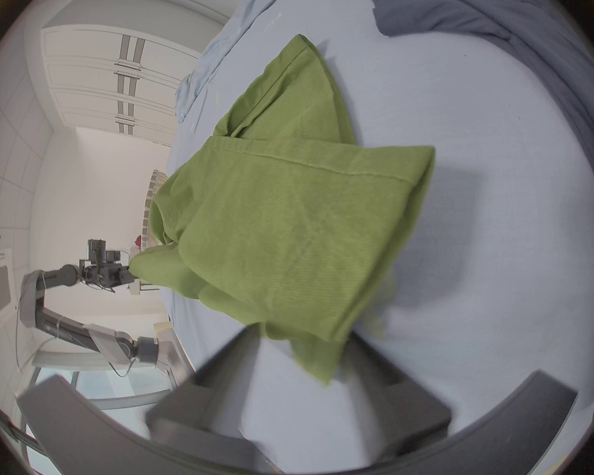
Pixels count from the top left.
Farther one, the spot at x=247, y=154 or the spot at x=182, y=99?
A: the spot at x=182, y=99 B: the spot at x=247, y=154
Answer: A
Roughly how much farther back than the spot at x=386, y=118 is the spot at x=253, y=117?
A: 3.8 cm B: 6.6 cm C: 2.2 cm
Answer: B
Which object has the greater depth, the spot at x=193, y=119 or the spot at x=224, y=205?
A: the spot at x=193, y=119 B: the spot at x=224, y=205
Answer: A
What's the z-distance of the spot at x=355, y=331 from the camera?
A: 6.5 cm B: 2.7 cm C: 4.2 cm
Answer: A
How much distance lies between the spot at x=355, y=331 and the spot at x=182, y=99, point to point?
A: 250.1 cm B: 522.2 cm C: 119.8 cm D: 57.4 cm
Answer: C
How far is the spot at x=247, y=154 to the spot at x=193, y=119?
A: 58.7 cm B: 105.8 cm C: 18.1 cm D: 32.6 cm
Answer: A
